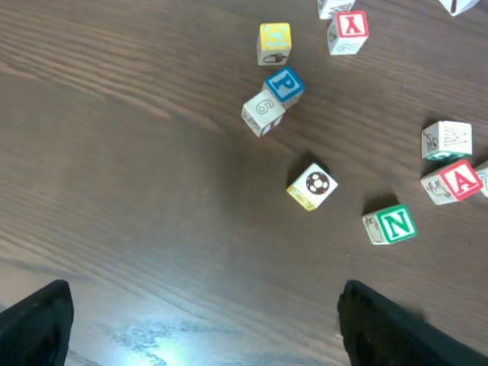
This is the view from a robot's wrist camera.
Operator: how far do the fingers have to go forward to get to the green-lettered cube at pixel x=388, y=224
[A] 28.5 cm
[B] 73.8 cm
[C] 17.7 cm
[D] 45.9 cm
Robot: [C] 17.7 cm
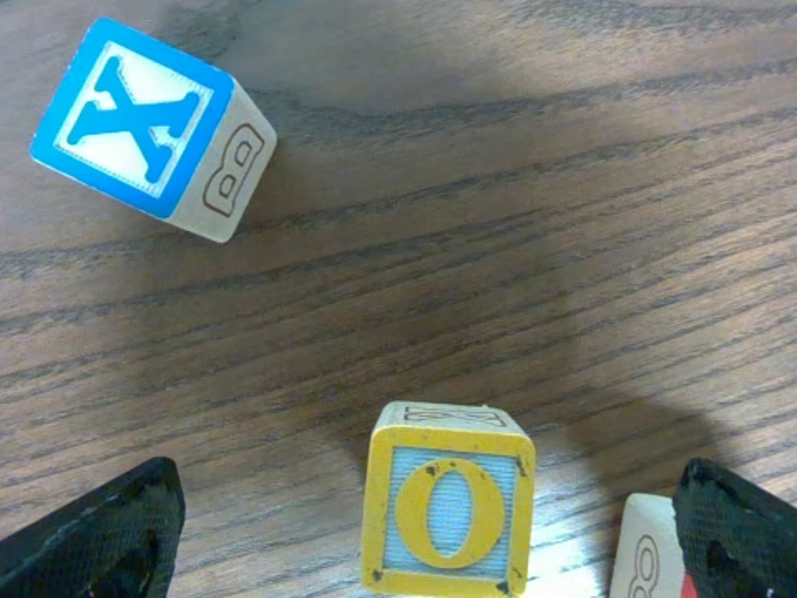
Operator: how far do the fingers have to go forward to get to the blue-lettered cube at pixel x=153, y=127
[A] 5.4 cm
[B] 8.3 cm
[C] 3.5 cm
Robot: [C] 3.5 cm
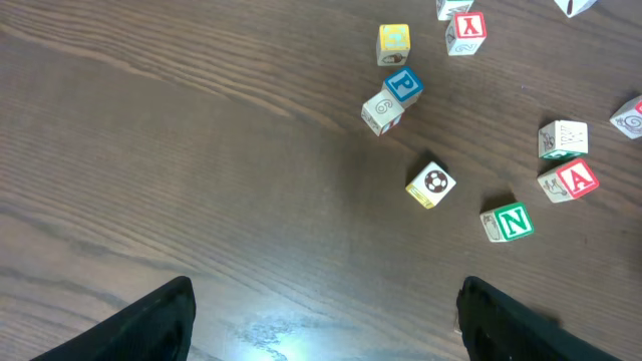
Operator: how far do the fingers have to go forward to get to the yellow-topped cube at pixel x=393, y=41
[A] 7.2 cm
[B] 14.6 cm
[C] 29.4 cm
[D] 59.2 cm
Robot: [C] 29.4 cm
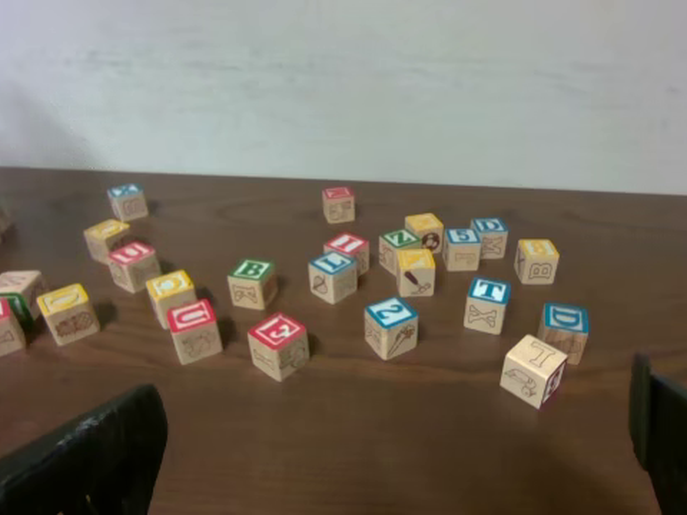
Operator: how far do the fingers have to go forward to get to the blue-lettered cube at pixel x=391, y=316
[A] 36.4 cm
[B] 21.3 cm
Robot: [B] 21.3 cm
